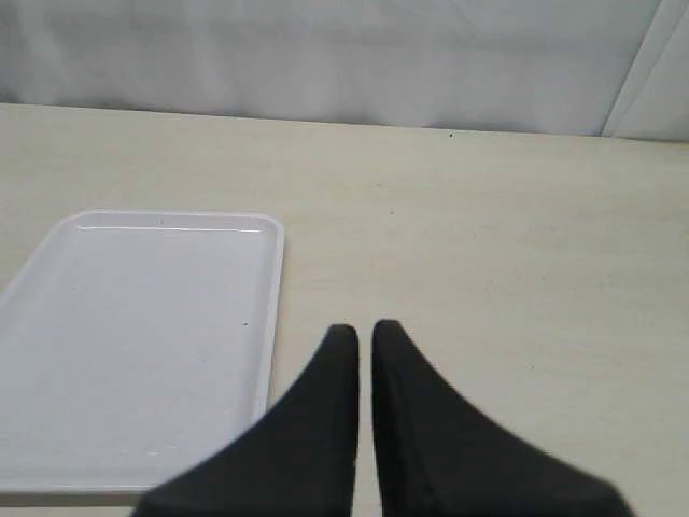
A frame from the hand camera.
the depth at the white tray near 140,345? Reply in plain English.
=> Along the camera's viewing axis, the white tray near 140,345 is 0.364 meters out.
Length of the straight line joining the spot at 645,164 and the spot at 152,291? Reply in plain English.
=> Between the spot at 645,164 and the spot at 152,291, the distance is 0.564 meters.
